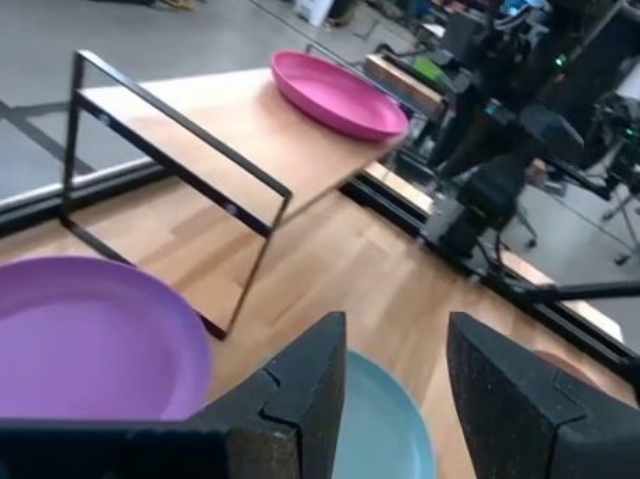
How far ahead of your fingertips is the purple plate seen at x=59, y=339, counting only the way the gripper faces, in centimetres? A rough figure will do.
Roughly 21 cm ahead of the tips.
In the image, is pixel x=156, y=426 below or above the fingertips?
Pixel x=156, y=426 appears below the fingertips in the image.
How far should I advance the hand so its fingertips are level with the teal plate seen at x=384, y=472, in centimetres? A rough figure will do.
The teal plate seen at x=384, y=472: 22 cm.
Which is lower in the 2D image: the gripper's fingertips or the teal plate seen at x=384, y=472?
The teal plate seen at x=384, y=472 is lower in the 2D image.
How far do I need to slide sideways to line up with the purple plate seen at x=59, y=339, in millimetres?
Something like 248 mm left.
